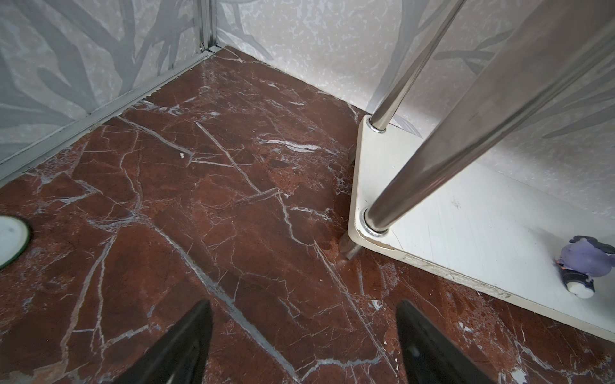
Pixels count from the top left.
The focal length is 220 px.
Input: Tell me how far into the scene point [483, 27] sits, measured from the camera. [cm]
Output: Close to 35.7 cm.
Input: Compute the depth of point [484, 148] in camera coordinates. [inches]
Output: I'd say 4.6 in.
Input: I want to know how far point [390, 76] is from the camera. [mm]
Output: Approximately 441 mm.
